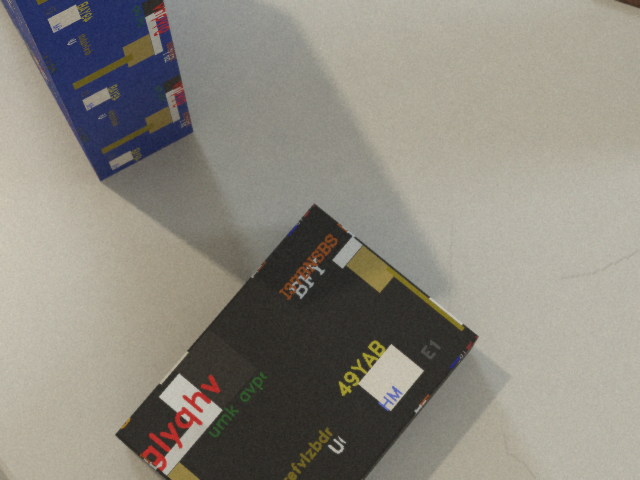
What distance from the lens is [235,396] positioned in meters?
0.476

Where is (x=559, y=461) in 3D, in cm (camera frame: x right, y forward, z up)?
(7.3, 49.9, -6.7)

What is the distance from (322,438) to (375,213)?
8.0cm

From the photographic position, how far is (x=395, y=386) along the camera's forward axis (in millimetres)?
477

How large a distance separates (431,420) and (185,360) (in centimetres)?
7.9

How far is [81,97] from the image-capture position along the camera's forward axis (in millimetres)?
441

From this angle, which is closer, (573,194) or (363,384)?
(363,384)

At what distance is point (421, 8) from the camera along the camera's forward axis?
0.531 m

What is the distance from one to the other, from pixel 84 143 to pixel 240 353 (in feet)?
0.249

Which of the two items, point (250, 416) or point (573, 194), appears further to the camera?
point (573, 194)

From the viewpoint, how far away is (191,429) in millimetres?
474

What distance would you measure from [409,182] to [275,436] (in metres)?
0.096

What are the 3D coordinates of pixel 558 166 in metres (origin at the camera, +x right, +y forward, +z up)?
(0.075, 0.520, 0.023)

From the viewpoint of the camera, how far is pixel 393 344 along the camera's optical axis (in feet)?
1.575

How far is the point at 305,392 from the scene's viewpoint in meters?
0.477

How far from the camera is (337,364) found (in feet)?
1.570

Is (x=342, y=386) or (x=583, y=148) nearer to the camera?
(x=342, y=386)

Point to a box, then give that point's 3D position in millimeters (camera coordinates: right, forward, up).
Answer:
[302,368], at (-5, 478, -37)
